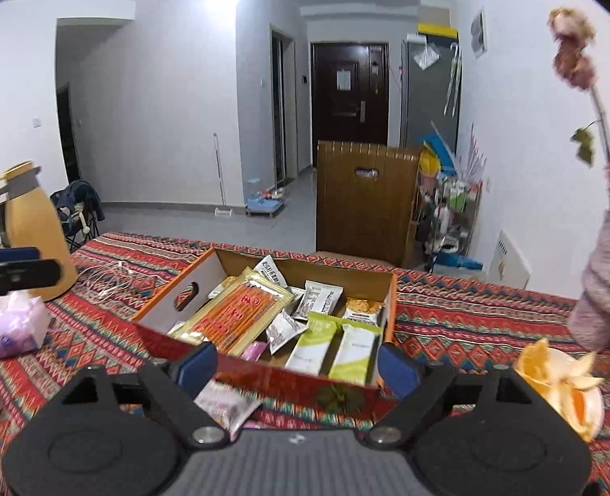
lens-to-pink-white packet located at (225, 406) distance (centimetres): 29.4
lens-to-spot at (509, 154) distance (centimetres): 119.8
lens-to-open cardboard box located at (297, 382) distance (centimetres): 29.5
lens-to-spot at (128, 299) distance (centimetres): 51.0
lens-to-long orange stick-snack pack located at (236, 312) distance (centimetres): 41.8
